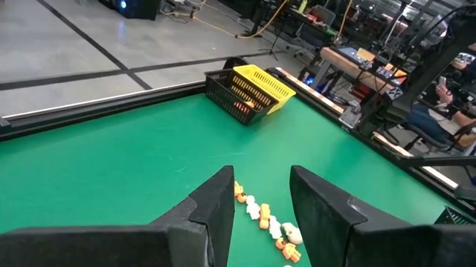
The white skeleton figurine located at <253, 208> within 400 mm of the fingers' ends? -> yes
